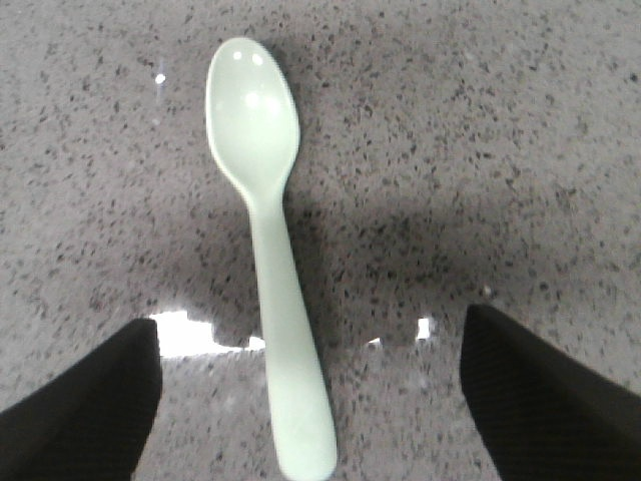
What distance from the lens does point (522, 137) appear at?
0.18 metres

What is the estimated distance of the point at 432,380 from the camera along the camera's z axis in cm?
18.2

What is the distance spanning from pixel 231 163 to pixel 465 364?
0.10 m

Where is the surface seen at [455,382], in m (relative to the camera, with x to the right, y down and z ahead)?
(0.033, 0.038, 0.115)

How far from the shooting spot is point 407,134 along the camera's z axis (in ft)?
0.60

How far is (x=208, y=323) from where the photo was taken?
184 millimetres

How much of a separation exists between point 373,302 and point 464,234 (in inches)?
1.63

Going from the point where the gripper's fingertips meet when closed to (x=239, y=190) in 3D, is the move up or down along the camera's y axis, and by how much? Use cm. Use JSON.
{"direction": "up", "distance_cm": 4.0}

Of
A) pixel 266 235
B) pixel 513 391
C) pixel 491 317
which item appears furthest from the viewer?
pixel 266 235

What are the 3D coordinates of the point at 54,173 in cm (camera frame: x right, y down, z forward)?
(-9.5, -1.7, 18.5)

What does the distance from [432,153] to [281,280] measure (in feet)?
0.23

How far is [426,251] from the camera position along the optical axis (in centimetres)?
18.2

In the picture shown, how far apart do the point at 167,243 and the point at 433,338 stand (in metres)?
0.10

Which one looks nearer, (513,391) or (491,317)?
(513,391)

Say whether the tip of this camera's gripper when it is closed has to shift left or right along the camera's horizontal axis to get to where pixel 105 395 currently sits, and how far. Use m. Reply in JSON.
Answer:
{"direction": "left", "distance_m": 0.034}

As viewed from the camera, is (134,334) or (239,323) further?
(239,323)

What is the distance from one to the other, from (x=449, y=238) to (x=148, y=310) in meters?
0.11

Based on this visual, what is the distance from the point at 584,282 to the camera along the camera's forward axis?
0.18 metres

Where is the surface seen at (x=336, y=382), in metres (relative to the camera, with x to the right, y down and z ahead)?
(0.010, 0.060, 0.183)

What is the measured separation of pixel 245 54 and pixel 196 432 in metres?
0.14

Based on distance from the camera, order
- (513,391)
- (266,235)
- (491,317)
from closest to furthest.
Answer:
1. (513,391)
2. (491,317)
3. (266,235)

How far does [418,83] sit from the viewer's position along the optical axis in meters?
0.18

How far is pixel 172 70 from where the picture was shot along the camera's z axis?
0.603 ft

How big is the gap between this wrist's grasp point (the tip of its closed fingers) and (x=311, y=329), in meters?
0.06

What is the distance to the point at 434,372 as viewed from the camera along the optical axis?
182mm

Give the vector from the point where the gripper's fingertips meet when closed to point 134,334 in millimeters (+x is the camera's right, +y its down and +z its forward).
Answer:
(-36, -6, -18)
